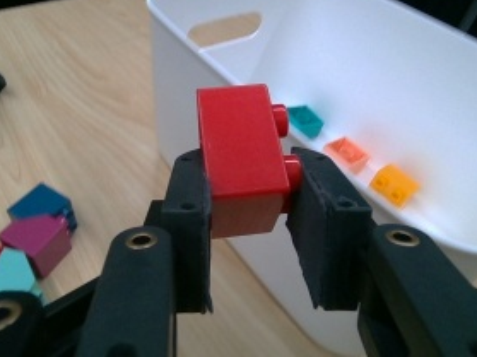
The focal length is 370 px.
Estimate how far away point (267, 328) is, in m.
0.25
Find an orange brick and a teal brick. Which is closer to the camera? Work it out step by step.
Orange brick: at (394, 183), depth ≈ 30.5 cm
Teal brick: at (305, 120), depth ≈ 36.6 cm
Compare the depths: 30.5 < 36.6
Closer to the camera: orange brick
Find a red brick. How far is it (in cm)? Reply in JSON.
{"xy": [241, 158], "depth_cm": 9.4}
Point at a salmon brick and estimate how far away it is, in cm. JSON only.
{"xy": [346, 152], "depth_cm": 33.9}
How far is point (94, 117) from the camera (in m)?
0.38
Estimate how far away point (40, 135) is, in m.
0.35
